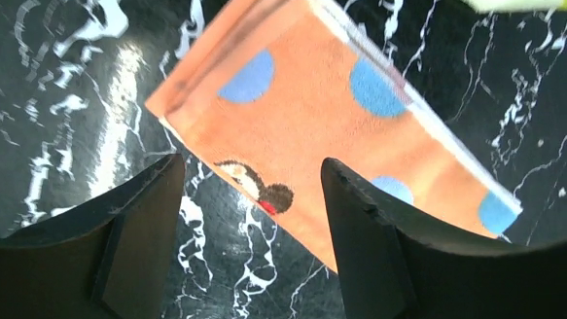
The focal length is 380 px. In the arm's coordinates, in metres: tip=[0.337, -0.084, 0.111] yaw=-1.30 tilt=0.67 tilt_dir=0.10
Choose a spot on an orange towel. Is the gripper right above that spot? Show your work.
Orange towel: at (282, 87)
Where the gripper would land: (235, 122)
Gap right in the image ≈ 0.029 m
Gap up in the image ≈ 0.021 m
Image right, in the arm's axes = (cos(yaw), sin(yaw)) = (cos(-1.30), sin(-1.30)) = (0.267, -0.964)
Image up, in the arm's axes = (-sin(yaw), cos(yaw)) = (0.964, 0.267)
Move = gap right * image right + gap up * image up = 0.029 * (0.267, -0.964) + 0.021 * (0.964, 0.267) = (0.028, -0.022) m
New position = tip + move = (0.337, -0.084) + (0.028, -0.022) = (0.365, -0.106) m
Length of the move = sqrt(0.028^2 + (-0.022)^2) = 0.036 m
Lined up (within 0.02 m)? 0.036 >= 0.02, so no
